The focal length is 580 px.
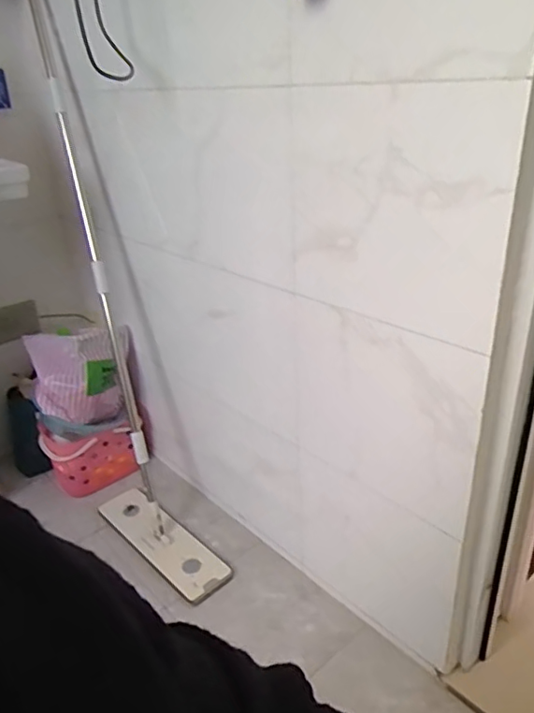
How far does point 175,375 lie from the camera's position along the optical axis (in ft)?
4.181

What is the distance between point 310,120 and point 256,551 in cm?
84.1

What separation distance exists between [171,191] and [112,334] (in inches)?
13.69

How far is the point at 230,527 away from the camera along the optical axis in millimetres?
1266

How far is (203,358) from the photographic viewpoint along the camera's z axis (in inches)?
45.79

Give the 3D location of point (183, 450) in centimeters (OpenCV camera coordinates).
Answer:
(-20.4, 23.1, 140.5)

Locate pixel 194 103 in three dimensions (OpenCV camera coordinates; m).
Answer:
(-0.123, -0.426, 0.973)

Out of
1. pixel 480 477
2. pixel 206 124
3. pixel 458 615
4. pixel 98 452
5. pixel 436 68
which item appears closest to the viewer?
pixel 436 68

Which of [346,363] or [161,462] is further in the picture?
[161,462]

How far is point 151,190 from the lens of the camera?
44.63 inches

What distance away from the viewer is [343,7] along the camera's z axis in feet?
2.289

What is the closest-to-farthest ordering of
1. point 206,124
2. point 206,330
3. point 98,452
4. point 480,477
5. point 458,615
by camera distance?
point 480,477, point 458,615, point 206,124, point 206,330, point 98,452

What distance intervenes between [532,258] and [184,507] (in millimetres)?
930

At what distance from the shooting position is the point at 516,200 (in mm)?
620

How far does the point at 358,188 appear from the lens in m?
0.724

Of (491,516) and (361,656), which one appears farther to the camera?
(361,656)

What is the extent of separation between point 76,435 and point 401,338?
840mm

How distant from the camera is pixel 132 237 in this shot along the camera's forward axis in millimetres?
1170

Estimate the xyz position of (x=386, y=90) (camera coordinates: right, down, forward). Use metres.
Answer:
(0.140, -0.311, 0.681)

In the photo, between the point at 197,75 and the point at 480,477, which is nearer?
the point at 480,477

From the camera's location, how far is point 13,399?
1.425 m

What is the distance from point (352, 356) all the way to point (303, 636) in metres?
0.544

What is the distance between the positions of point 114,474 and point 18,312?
45.3 cm
